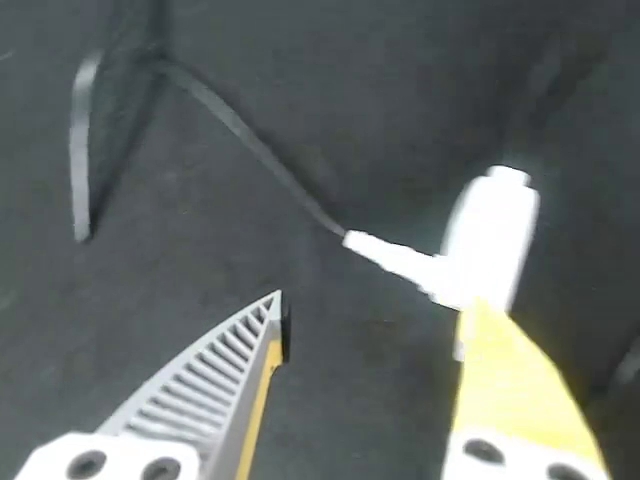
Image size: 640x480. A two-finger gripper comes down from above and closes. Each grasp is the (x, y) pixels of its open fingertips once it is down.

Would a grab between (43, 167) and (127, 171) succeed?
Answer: Yes

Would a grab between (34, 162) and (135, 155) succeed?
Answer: Yes

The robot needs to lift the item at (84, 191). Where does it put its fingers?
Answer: [[23, 162], [149, 164]]

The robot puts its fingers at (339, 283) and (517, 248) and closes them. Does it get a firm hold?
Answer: No

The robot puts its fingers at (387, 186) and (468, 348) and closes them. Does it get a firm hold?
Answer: Yes

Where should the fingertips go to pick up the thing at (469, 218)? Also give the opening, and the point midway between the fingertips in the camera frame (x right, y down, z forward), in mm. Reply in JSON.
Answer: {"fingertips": [[368, 289], [537, 177]], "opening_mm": 79, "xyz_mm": [57, 0, 181]}

